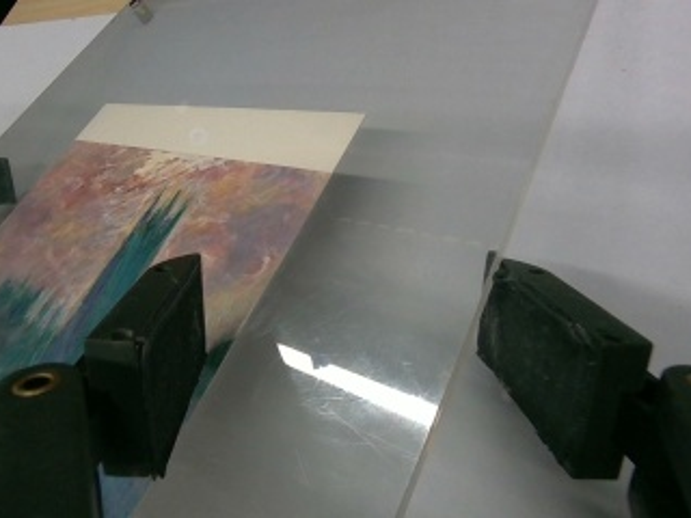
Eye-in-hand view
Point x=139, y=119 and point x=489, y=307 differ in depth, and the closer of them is point x=489, y=307.
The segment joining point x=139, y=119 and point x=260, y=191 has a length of 9 cm.
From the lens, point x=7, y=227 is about 17 cm away.
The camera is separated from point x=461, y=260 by 12 cm.
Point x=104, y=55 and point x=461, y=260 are 26 cm apart.
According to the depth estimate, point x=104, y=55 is 27 cm from the camera.
